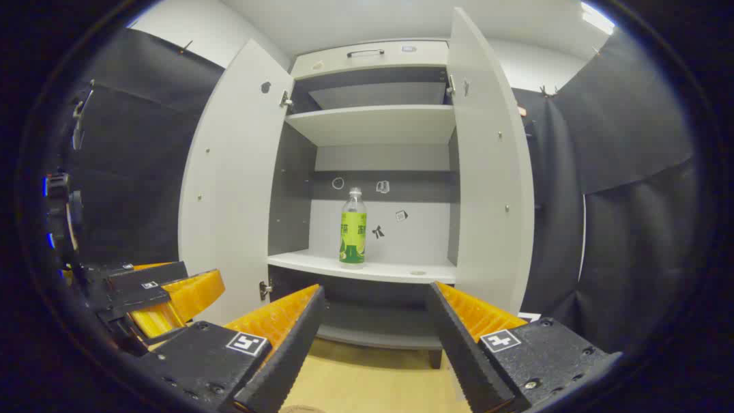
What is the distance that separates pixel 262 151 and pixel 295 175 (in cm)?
20.0

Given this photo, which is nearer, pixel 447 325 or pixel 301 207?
pixel 447 325

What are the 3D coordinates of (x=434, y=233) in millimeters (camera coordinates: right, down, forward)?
(220, 100, 685)

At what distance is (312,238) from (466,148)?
0.62 meters

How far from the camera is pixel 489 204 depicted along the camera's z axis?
25.7 centimetres

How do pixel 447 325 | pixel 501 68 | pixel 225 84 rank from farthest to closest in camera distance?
1. pixel 225 84
2. pixel 501 68
3. pixel 447 325

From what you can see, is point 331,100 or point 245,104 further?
point 331,100

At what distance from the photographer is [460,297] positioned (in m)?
0.12

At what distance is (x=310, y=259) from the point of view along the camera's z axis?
1.944 ft

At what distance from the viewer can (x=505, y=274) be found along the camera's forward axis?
0.602 ft

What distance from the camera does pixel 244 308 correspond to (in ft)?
1.31

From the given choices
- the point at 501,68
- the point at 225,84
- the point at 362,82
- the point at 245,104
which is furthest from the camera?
the point at 362,82

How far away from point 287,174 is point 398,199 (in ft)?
1.21

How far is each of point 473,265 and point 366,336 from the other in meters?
0.40

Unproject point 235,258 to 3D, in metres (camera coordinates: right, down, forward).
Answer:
(-0.280, 0.127, 0.394)

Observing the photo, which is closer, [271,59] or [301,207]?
[271,59]

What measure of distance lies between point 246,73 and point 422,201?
65.7cm

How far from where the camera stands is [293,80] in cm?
53.5

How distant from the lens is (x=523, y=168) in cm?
16.7

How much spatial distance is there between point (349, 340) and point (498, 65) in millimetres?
705

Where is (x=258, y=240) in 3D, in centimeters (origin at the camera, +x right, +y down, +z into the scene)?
(-26.3, 9.5, 47.6)

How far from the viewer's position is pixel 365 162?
0.76 metres

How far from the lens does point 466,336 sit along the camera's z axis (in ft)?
0.26
